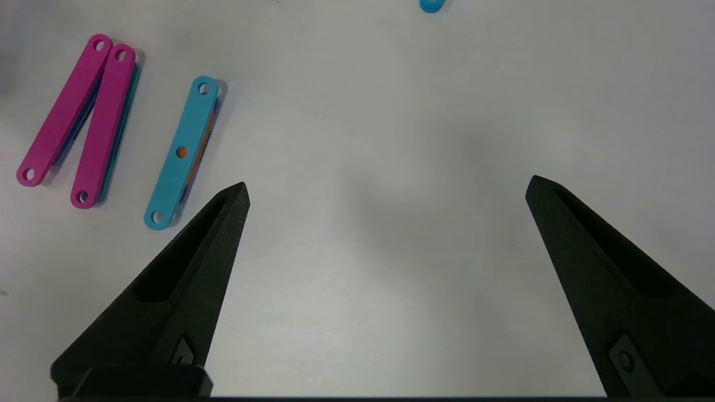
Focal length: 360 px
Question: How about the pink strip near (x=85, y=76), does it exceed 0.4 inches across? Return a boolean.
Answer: true

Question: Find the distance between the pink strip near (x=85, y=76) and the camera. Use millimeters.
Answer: That's 276 millimeters.

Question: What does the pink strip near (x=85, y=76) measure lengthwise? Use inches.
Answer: 5.1 inches end to end.

